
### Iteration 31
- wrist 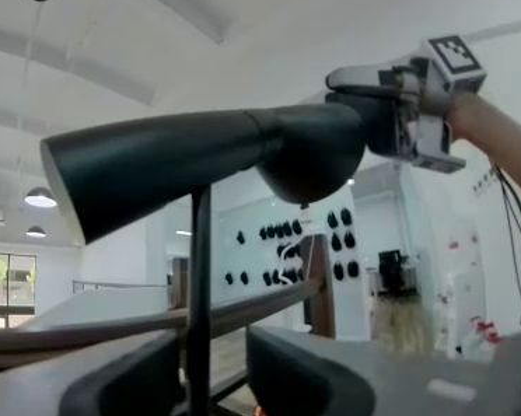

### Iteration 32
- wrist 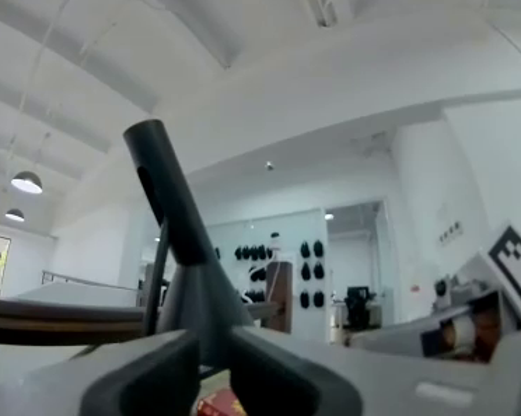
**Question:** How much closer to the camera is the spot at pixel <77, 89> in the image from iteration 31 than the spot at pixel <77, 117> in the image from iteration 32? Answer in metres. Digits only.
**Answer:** 0.59

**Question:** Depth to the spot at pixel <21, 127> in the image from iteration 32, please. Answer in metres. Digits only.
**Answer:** 2.32

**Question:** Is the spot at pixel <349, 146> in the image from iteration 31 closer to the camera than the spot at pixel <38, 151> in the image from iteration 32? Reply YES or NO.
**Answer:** YES

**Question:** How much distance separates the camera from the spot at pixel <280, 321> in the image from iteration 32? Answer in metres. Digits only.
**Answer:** 1.28

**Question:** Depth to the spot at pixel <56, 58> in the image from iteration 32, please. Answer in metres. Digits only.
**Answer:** 1.70

